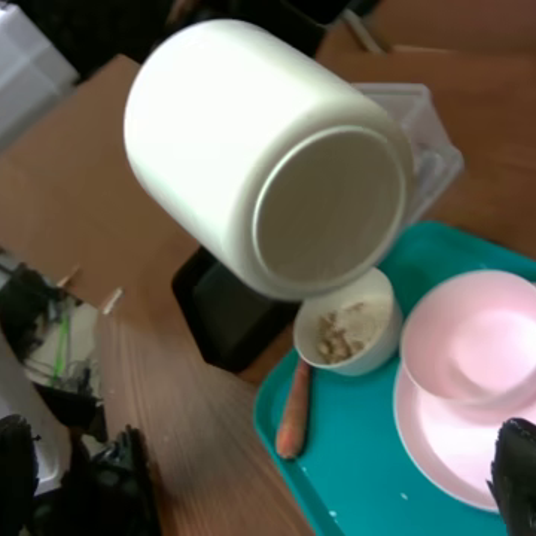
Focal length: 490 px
In this picture, the teal tray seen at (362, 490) is left of the gripper or right? Right.
Measured only along the gripper's pointing direction, how far away from the fingertips is the teal tray? 23.0 cm.
Using the camera on my hand, how far up or down is the teal tray from where I point? 28.2 cm down.
